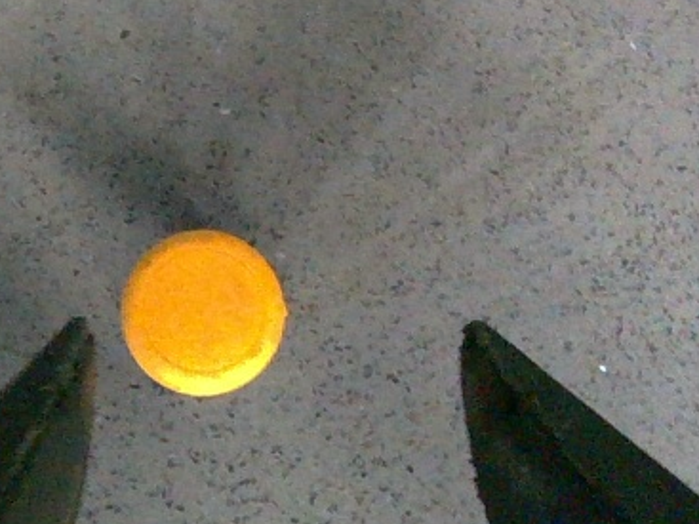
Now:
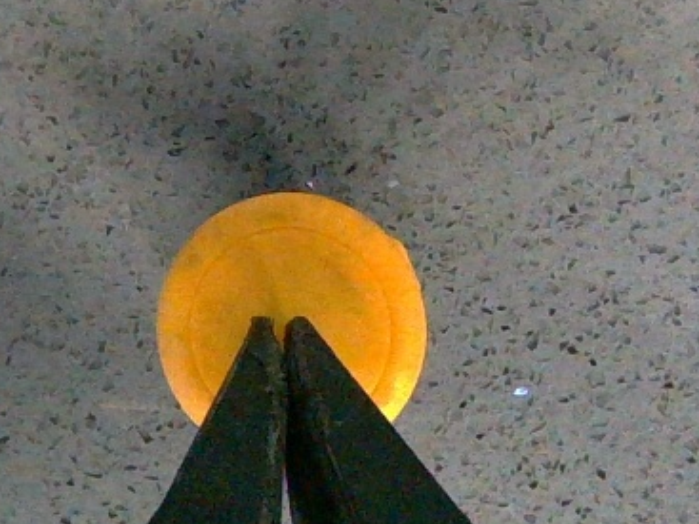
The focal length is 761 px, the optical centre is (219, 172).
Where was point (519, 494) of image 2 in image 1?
[353, 481]
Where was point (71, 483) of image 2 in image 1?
hidden
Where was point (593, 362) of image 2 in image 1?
[408, 389]
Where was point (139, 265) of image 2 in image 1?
[96, 300]
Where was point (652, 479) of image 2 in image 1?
[444, 474]
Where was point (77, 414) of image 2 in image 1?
hidden
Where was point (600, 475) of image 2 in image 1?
[409, 469]
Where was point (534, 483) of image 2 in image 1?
[364, 473]
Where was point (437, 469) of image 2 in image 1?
[297, 460]
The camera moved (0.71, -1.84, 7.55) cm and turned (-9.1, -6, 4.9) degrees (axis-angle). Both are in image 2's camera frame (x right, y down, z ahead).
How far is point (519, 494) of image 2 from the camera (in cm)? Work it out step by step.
In image 1: (353, 481)
Lens distortion: small
With the camera's turn undone = (353, 481) rotated by (9.1, 6, -4.9) degrees = (449, 338)
Disparity in y = 338 − 494 = -156 px
Pixels from centre = 338 − 172 = 166 px
Depth = (focal length × move down − pixels from centre × move ahead) / disparity = (761 × (-1.84) − 166 × 7.55) / (-156) = (-1400.24 − 1253.3) / (-156) = -2653.54 / (-156) = 17.0 cm
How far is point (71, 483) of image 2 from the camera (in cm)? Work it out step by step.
In image 1: hidden, so can't triangulate
Estimated depth ≈ 17.5 cm
